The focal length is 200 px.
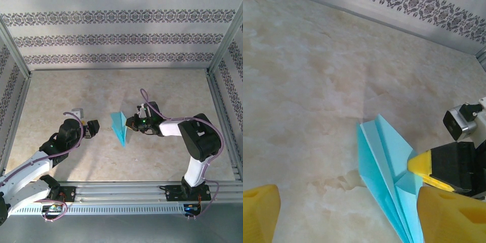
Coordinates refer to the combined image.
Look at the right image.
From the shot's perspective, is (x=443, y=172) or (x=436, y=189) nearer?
(x=436, y=189)

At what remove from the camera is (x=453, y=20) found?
65.0 cm

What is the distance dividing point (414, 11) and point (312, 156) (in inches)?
21.03

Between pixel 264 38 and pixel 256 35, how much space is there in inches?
0.51

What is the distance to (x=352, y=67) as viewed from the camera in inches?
15.92

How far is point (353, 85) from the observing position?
0.378 metres

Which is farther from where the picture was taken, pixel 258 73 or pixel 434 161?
pixel 258 73

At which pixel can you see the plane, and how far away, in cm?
(383, 162), 28.6 cm

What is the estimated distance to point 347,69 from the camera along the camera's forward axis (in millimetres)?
394

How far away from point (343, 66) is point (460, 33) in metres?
0.515

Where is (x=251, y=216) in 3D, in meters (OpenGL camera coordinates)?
(-0.040, -0.034, -0.066)

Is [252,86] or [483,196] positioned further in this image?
[252,86]

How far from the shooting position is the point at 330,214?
24.0cm

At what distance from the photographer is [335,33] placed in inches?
17.29

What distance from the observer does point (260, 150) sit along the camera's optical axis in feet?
0.779

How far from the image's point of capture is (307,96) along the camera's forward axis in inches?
12.37

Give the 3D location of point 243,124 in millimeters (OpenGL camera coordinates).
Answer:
(-156, -4, -243)

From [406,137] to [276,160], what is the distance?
0.231m
